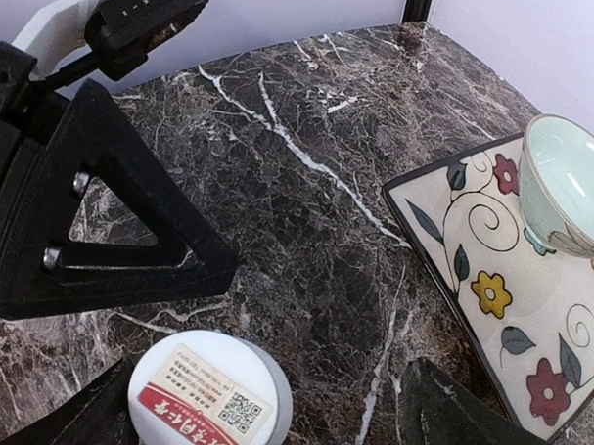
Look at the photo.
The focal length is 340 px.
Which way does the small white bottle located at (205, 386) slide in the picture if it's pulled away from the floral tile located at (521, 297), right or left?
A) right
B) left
B
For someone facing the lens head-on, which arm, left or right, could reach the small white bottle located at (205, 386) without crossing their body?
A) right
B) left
A
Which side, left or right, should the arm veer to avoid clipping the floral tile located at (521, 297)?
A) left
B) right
A
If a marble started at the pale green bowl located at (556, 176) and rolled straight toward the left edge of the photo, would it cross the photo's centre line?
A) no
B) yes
B
